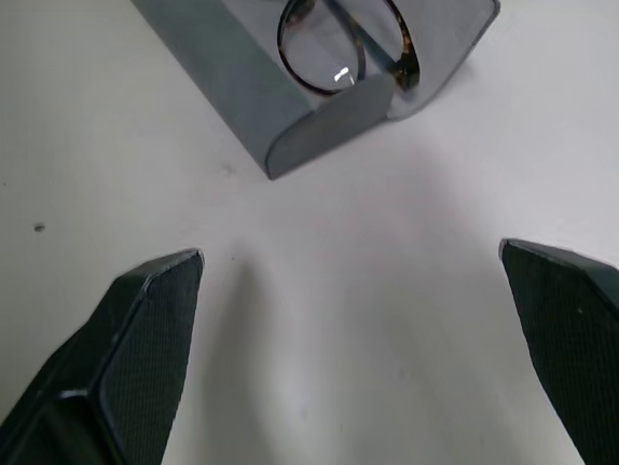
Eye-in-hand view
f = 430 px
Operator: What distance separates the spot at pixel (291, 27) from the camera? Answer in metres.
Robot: around 0.176 metres
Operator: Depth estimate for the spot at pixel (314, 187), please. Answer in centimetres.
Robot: around 15.5 centimetres
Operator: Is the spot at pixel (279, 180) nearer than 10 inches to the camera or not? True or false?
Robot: true
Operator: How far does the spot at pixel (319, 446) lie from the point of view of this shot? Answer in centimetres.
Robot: around 11.4 centimetres
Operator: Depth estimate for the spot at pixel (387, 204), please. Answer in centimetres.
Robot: around 15.7 centimetres
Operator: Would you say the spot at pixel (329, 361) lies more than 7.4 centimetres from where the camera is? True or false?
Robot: true
